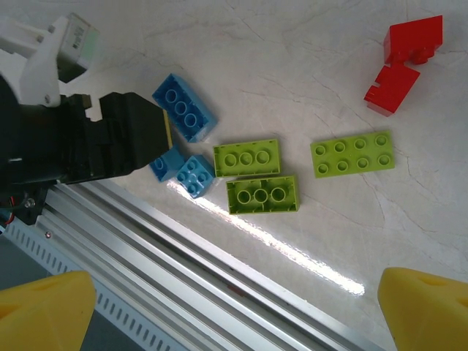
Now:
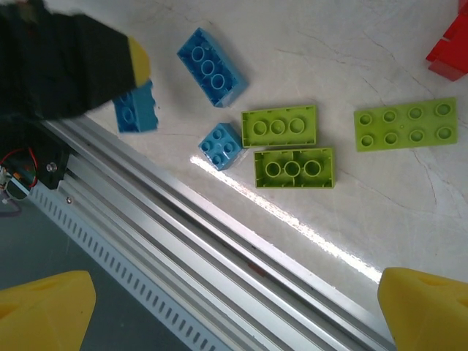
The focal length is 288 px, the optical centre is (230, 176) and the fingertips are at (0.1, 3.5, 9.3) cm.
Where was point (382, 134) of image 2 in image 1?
[334, 163]
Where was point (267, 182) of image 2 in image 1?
[239, 208]
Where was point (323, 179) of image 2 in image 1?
[288, 203]
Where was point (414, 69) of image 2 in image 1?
[356, 107]
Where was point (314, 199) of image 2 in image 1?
[282, 222]
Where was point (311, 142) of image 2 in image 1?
[276, 171]
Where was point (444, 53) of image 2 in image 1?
[376, 95]
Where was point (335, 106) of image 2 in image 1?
[294, 139]
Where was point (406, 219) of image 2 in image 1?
[362, 234]
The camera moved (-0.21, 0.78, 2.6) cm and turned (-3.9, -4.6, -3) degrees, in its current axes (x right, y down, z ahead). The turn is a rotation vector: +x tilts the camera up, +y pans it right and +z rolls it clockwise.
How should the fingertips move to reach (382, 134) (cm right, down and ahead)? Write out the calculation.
Same point in image 1: (334, 163)
Lens distortion: small
Without the rotation = (334, 163) rotated by (3.9, 4.6, 3) degrees = (363, 149)
Parallax in x = 363 - 382 = -19 px
Pixels from centre = 363 - 230 = 133 px
Depth = (focal length × move right - pixels from centre × move ahead) / parallax = (288 × (-0.21) - 133 × 2.6) / (-19) = (-60.48 - 345.8) / (-19) = -406.28 / (-19) = 21.4 cm
Right of the camera = (x - centre x) × depth / focal length = (382 - 230) × 21.4 / 288 = 11.3 cm
Down from the camera = (y - centre y) × depth / focal length = (134 - 176) × 21.4 / 288 = -3.1 cm
From the fingertips = (right, down, depth) - fingertips = (11.3, -3.1, 21.4) - (0.1, 3.5, 9.3) = (11.2, -6.6, 12.1) cm
Between the fingers? no
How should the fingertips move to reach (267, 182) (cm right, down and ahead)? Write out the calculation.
Same point in image 1: (239, 208)
Lens distortion: small
Without the rotation = (239, 208) rotated by (3.9, 4.6, 3) degrees = (261, 189)
Parallax in y = 189 - 182 = 7 px, too small to triangulate
Depth by eye ≈ 24.8 cm
Right of the camera = (x - centre x) × depth / focal length = (267 - 230) × 24.8 / 288 = 3.2 cm
Down from the camera = (y - centre y) × depth / focal length = (182 - 176) × 24.8 / 288 = 0.5 cm
From the fingertips = (right, down, depth) - fingertips = (3.2, 0.5, 24.8) - (0.1, 3.5, 9.3) = (3.1, -3.0, 15.5) cm
Between the fingers? no
